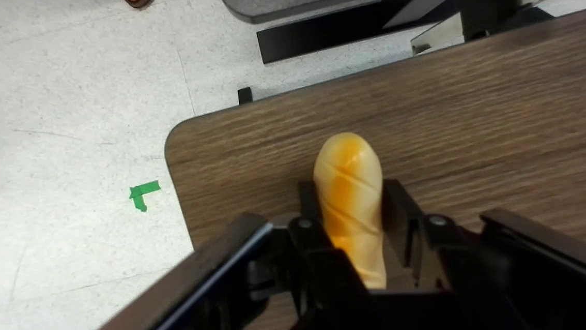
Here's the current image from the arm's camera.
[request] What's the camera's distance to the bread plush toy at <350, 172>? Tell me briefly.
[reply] Estimated at 6.1 in.
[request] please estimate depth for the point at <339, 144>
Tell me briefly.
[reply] Roughly 6.2 in from the viewpoint.
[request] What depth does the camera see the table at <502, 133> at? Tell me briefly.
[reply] Close to 7.5 in.
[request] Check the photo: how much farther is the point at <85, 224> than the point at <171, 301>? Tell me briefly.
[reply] Looks like 32.2 in.
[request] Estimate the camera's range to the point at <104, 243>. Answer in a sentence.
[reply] The depth is 35.9 in.
